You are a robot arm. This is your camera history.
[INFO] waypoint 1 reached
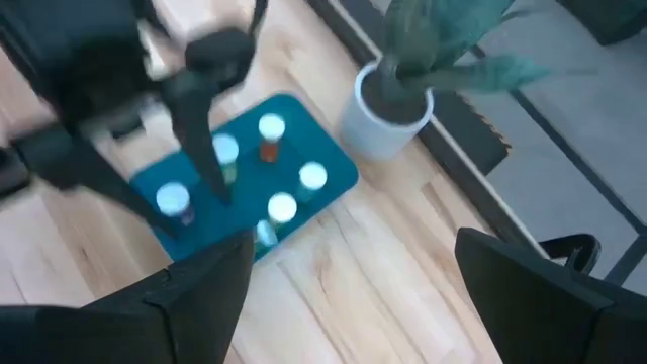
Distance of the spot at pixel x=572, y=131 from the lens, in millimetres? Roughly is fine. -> 1725 millimeters
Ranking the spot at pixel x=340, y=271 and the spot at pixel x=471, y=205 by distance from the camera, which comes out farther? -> the spot at pixel x=471, y=205
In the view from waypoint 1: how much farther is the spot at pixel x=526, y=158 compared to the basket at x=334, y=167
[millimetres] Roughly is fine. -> 1242 millimeters
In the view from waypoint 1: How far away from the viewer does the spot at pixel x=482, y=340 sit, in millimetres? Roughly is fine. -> 366 millimeters
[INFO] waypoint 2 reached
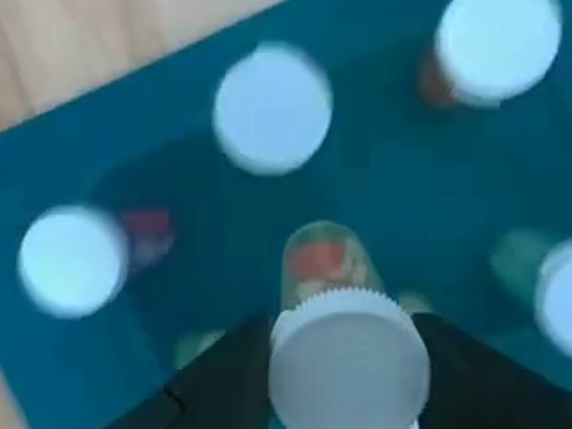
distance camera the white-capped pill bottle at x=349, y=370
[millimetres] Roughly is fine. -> 87 millimeters
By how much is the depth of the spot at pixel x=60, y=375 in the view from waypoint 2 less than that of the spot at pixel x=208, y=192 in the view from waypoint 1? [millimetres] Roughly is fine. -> 193 millimeters
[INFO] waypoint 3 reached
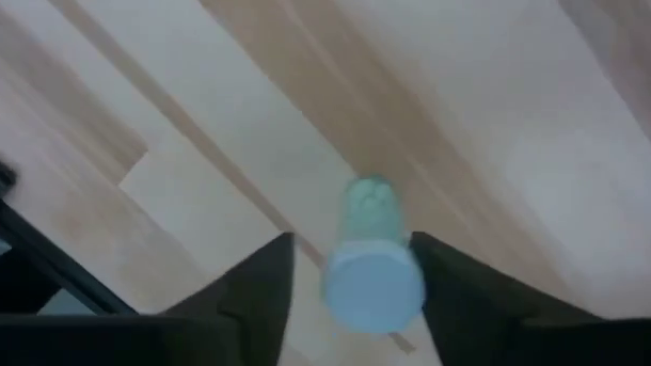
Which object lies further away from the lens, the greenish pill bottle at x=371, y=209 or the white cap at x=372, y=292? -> the greenish pill bottle
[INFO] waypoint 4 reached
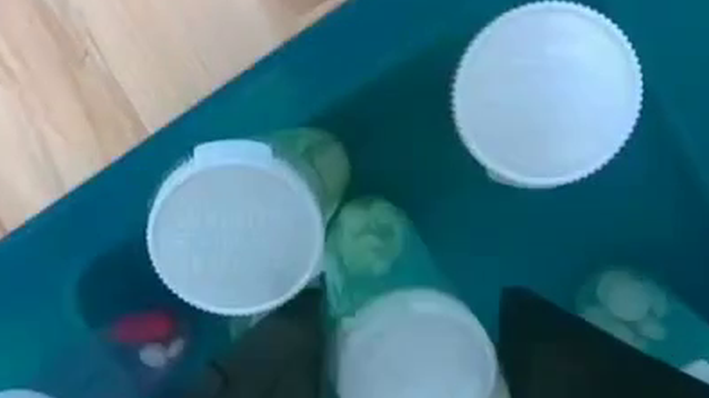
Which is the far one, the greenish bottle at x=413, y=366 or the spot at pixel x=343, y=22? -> the spot at pixel x=343, y=22
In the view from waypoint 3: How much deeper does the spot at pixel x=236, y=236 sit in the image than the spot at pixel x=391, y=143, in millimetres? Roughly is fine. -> 26 millimeters
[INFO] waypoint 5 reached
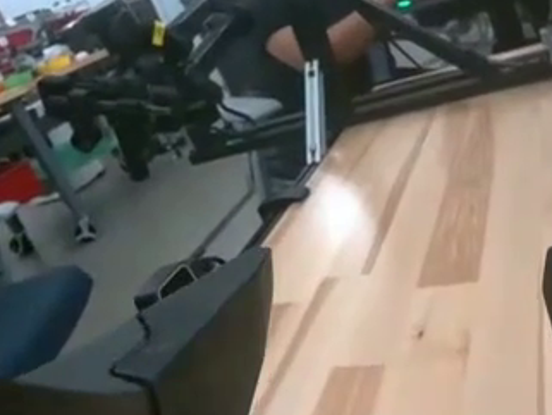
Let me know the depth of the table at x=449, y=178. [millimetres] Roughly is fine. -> 533 millimeters
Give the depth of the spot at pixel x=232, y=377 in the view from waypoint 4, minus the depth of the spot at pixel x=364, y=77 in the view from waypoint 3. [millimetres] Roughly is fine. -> -62 millimeters
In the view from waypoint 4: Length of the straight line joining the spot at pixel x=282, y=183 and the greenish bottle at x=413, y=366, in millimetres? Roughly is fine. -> 36 millimeters
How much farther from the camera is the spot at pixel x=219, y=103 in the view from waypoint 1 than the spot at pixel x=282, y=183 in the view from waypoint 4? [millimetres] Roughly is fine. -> 314 millimeters
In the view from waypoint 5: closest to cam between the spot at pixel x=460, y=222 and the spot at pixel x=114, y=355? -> the spot at pixel x=114, y=355
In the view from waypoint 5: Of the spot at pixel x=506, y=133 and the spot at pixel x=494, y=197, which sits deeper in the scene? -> the spot at pixel x=506, y=133
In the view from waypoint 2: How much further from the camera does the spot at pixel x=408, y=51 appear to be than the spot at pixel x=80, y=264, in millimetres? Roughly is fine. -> 51 millimeters
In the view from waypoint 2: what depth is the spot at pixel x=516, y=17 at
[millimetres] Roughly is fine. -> 128 millimeters
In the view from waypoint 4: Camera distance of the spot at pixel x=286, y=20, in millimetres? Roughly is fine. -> 146 millimeters
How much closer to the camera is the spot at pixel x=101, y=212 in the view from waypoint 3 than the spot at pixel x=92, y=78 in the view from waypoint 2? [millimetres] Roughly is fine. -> 32 millimeters
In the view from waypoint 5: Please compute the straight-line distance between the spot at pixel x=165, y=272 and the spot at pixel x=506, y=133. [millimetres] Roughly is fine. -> 369 millimeters
